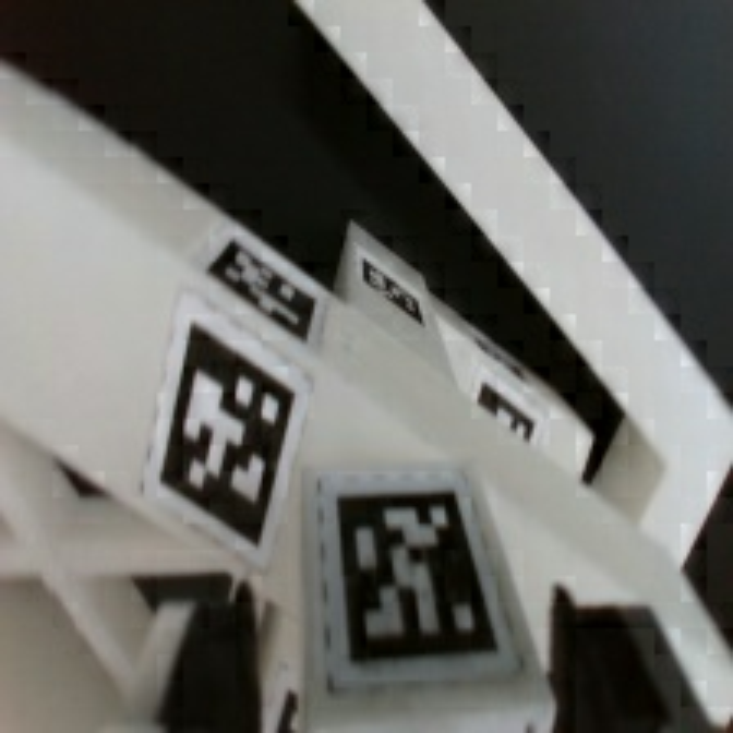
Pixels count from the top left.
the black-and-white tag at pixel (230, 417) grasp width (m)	0.026
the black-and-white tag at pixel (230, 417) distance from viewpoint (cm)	9.8
